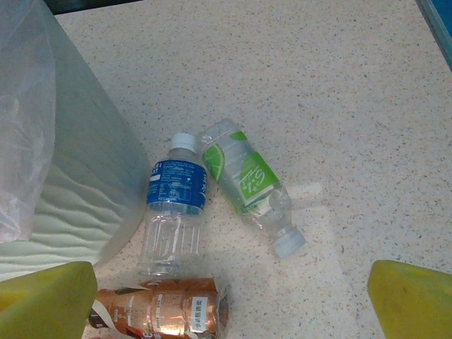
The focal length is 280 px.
Numbering the items starting from the image's left edge, which gets number 1, the brown-label bottle at column 166, row 307 or the green-label bottle at column 247, row 176?
=> the brown-label bottle
Which side of the brown-label bottle at column 166, row 307, right or left in the camera view, faces away from the green-label bottle at column 247, row 176?
=> left
